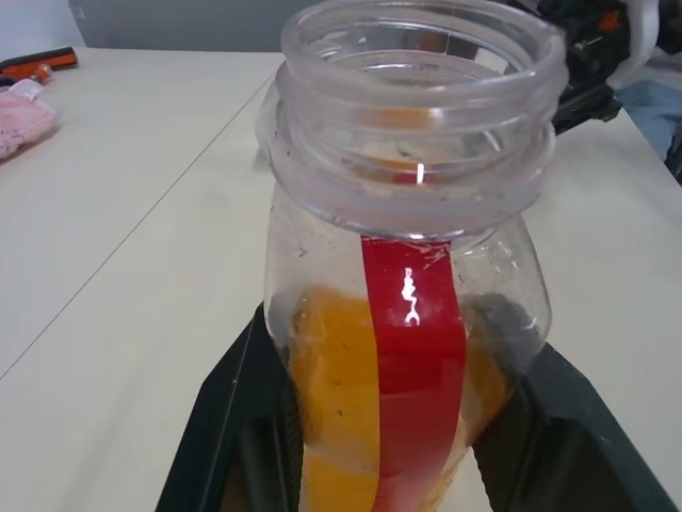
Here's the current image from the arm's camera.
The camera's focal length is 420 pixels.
<question>does the surface at (50, 309) sit closer to the lens than the surface at (87, 496) does
(yes/no)</question>
<answer>no</answer>
<question>does the surface at (285, 386) sit closer to the lens than the surface at (627, 24) does
(yes/no)</question>
<answer>yes</answer>
<question>does the surface at (57, 488) sit closer to the lens than the surface at (621, 76) does
(yes/no)</question>
<answer>yes</answer>
<question>What's the camera's distance to the surface at (639, 144)?</question>
<answer>36 centimeters</answer>
